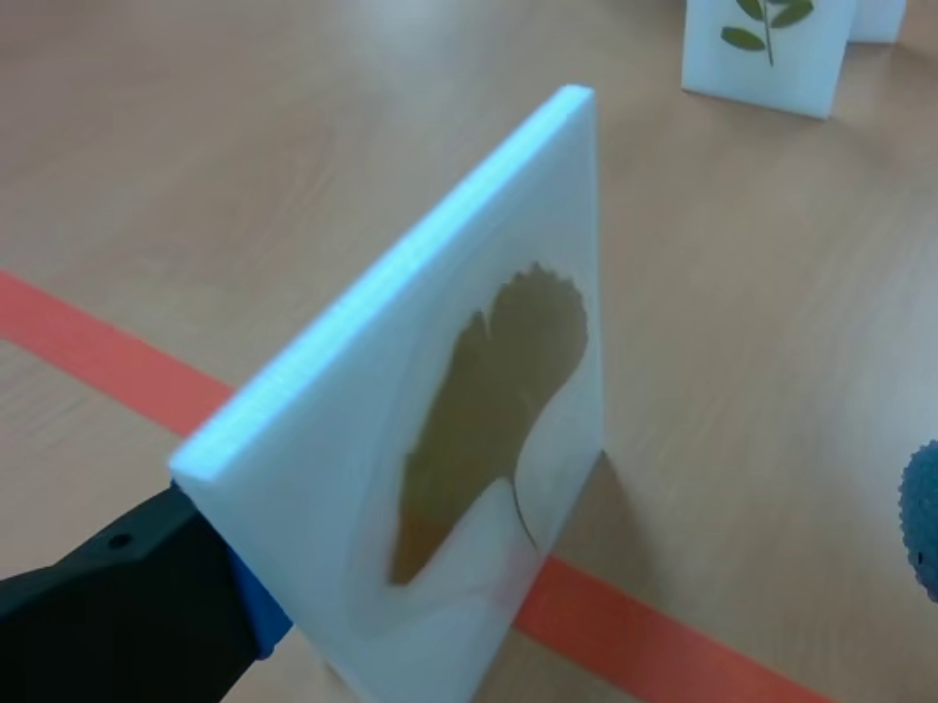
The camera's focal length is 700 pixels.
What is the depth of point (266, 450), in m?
0.071
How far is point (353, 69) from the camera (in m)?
0.308
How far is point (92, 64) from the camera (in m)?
0.319
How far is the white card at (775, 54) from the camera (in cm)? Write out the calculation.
Physical size ≈ 6.0 cm
Endpoints: (683, 47), (841, 59)
Size in pixels = √((841 - 683)² + (59 - 47)²) = 158 px
Depth = focal length × physical size / size in pixels = 700 × 6.0 / 158 = 26.6 cm
